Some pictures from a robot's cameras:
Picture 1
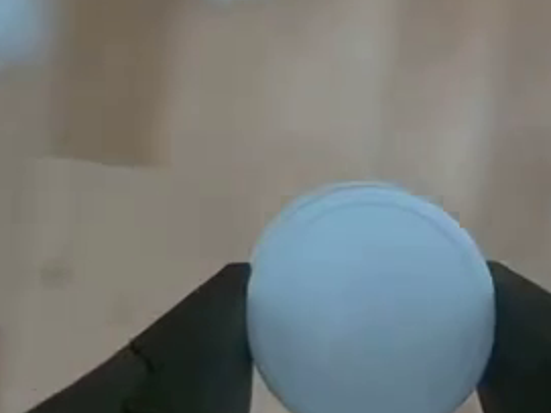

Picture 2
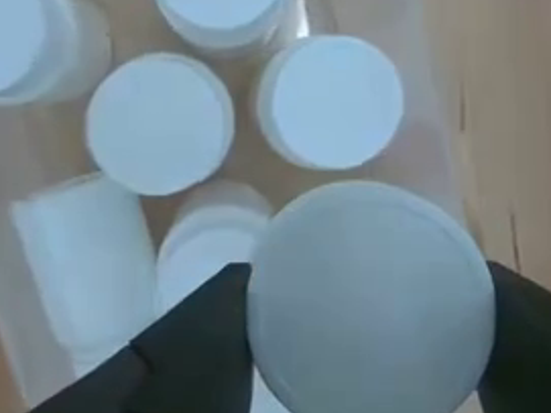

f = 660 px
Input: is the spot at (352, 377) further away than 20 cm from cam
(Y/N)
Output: N
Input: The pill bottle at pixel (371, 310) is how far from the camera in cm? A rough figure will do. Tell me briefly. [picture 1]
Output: The pill bottle at pixel (371, 310) sits about 9 cm away.
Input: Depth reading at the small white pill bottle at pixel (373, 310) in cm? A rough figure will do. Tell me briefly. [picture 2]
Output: I'd say 9 cm.
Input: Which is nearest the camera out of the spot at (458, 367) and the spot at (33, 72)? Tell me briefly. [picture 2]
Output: The spot at (458, 367), by the look of it.
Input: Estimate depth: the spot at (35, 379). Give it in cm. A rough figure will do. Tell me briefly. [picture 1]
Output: It's about 28 cm away.
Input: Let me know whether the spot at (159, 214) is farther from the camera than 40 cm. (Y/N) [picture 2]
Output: N
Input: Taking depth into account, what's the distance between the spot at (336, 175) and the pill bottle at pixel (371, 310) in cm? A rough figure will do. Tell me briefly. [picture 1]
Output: 19 cm
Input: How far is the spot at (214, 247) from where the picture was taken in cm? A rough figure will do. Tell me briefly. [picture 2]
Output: Close to 18 cm.
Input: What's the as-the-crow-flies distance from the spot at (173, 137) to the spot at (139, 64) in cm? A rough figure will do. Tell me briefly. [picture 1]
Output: My estimate is 3 cm.
